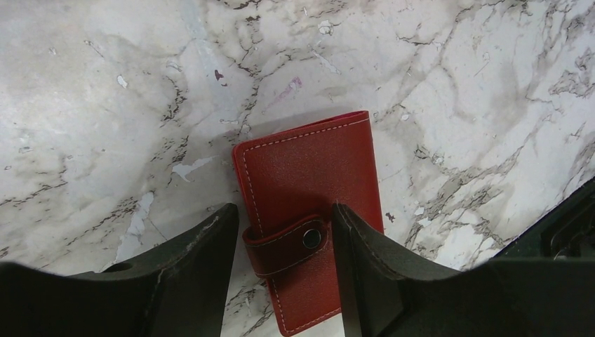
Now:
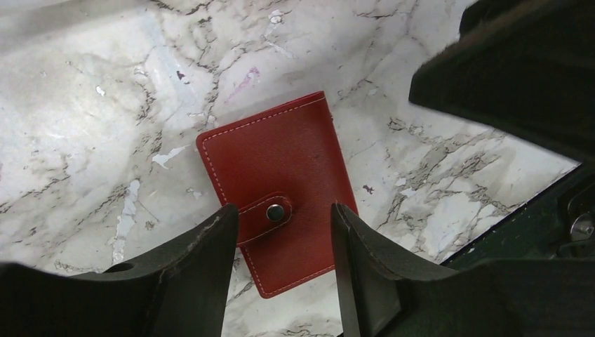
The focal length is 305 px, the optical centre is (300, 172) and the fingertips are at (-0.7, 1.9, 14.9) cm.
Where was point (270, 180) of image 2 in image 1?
[307, 202]
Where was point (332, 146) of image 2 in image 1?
[370, 170]
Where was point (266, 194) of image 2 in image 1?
[303, 217]
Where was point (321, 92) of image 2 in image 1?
[366, 112]
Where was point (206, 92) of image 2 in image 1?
[244, 98]
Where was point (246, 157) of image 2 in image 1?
[286, 175]
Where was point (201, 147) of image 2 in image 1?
[240, 159]
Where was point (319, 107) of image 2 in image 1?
[363, 128]
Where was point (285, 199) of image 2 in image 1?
[322, 224]
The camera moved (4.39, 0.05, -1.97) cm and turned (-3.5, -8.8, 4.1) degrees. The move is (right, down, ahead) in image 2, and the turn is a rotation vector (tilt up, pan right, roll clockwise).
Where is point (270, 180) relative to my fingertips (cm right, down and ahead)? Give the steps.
In image 1: (307, 202)
Lens distortion: small
Corrected for the turn = (307, 202) rotated by (3.5, 8.8, -4.1) degrees = (356, 181)
Shift in x = 356 - 270 = 86 px
Pixels from centre = 356 - 300 = 56 px
Depth = (focal length * move right - pixels from centre * move ahead) / shift = (305 * 4.39 - 56 * (-1.97)) / 86 = (1338.95 - (-110.32)) / 86 = 1449.27 / 86 = 16.9 cm
Right of the camera = (x - centre x) * depth / focal length = (270 - 300) * 16.9 / 305 = -1.7 cm
Down from the camera = (y - centre y) * depth / focal length = (180 - 172) * 16.9 / 305 = 0.4 cm
Offset = (right, down, depth) - fingertips = (-1.7, 0.4, 16.9) - (-0.7, 1.9, 14.9) = (-1.0, -1.5, 2.0) cm
Between the fingers? no
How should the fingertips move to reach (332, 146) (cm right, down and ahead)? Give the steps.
In image 1: (370, 170)
Lens distortion: small
Corrected for the turn = (370, 170) rotated by (3.5, 8.8, -4.1) degrees = (421, 144)
Shift in x = 421 - 332 = 89 px
Pixels from centre = 421 - 300 = 121 px
Depth = (focal length * move right - pixels from centre * move ahead) / shift = (305 * 4.39 - 121 * (-1.97)) / 89 = (1338.95 - (-238.37)) / 89 = 1577.32 / 89 = 17.7 cm
Right of the camera = (x - centre x) * depth / focal length = (332 - 300) * 17.7 / 305 = 1.9 cm
Down from the camera = (y - centre y) * depth / focal length = (146 - 172) * 17.7 / 305 = -1.5 cm
Offset = (right, down, depth) - fingertips = (1.9, -1.5, 17.7) - (-0.7, 1.9, 14.9) = (2.6, -3.4, 2.8) cm
Between the fingers? no
